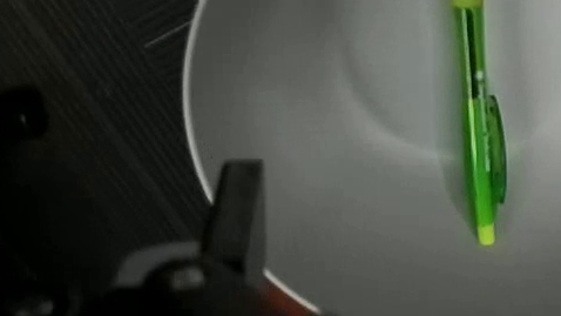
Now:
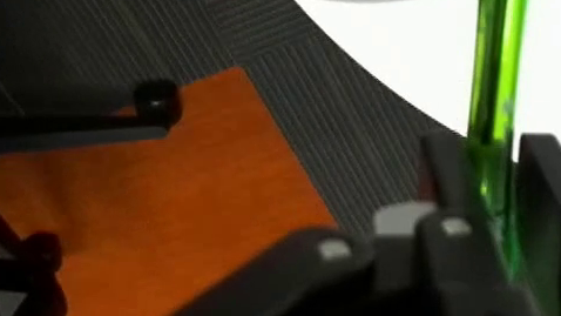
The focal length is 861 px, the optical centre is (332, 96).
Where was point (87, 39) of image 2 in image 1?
[131, 239]
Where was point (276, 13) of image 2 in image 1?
hidden
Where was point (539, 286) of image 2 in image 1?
on the gripper
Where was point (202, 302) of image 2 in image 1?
on the gripper
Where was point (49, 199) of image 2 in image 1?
out of view
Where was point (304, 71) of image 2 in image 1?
hidden
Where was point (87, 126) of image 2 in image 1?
out of view
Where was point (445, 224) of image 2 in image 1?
on the gripper
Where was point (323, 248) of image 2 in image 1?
on the gripper
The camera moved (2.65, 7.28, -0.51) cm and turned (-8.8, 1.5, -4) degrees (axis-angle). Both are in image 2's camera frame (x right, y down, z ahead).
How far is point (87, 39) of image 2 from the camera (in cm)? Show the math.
In image 1: (131, 239)
Lens distortion: small
Without the rotation = (131, 239) rotated by (8.8, -1.5, 4) degrees = (105, 91)
Parallax in y = 91 - 39 = 52 px
Pixels from centre = 91 - 96 = -5 px
Depth = (focal length * move down - pixels from centre * move ahead) / parallax = (861 * 7.28 - (-5) * (-0.51)) / 52 = (6268.08 - 2.55) / 52 = 6265.53 / 52 = 120.5 cm
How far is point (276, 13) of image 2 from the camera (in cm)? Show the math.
In image 1: hidden, so can't triangulate
Depth: about 115.3 cm
